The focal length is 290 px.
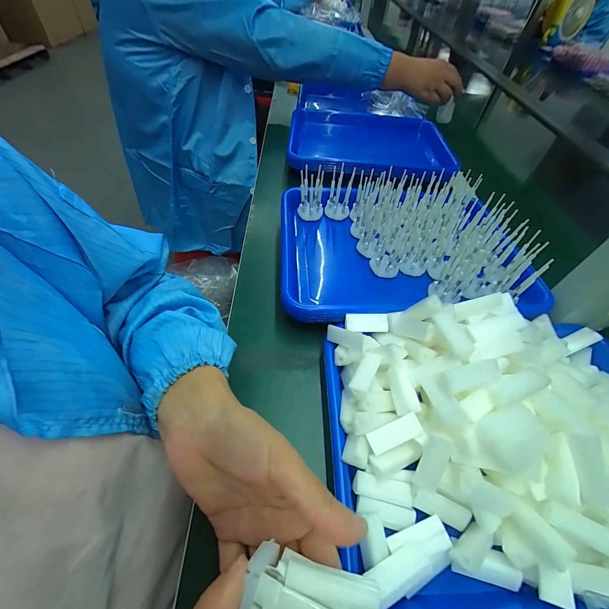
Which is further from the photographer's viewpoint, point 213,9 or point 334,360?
point 213,9

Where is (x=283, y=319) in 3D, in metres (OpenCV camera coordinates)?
(-0.027, 0.019, 0.366)

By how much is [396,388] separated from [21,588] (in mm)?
261

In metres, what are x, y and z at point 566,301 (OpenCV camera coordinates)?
(0.309, -0.003, 0.345)

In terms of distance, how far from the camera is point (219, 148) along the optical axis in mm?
876

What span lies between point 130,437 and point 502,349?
30.2 centimetres

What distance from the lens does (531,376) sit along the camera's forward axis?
9.25 inches

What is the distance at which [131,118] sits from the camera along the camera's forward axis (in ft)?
2.781

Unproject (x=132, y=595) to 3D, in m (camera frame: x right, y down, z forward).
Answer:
(-0.132, 0.223, 0.224)

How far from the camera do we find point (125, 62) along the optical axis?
74.6cm

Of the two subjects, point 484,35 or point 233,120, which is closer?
point 233,120

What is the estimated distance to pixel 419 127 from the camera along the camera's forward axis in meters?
0.690

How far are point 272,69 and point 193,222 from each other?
1.820 feet

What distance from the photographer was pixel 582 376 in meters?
0.266

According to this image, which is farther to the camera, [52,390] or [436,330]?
[436,330]

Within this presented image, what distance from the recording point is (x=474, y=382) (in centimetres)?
23.2

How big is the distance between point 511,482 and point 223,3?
0.966 metres

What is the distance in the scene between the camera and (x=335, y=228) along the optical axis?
1.502 feet

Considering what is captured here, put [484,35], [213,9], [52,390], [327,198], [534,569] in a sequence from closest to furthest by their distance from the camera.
[52,390], [534,569], [327,198], [213,9], [484,35]

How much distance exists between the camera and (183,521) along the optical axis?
274mm

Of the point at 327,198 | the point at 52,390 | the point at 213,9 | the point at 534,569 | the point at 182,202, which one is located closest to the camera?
the point at 52,390

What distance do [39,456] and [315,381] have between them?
22.6cm

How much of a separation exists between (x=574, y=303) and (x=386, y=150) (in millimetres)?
510
